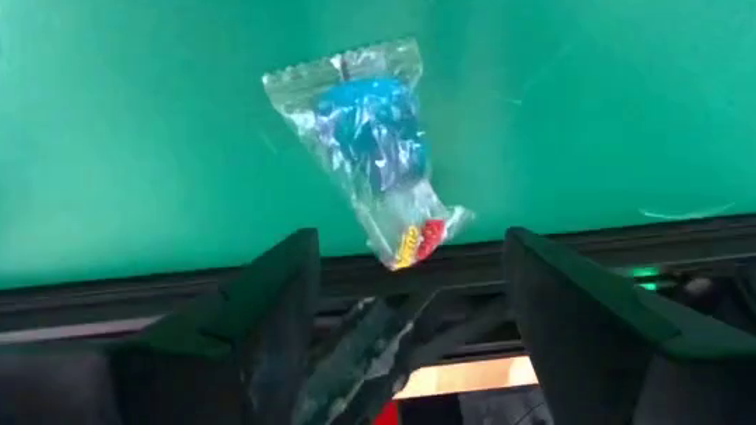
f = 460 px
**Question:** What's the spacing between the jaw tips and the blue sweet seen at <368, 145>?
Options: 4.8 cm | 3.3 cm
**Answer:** 3.3 cm

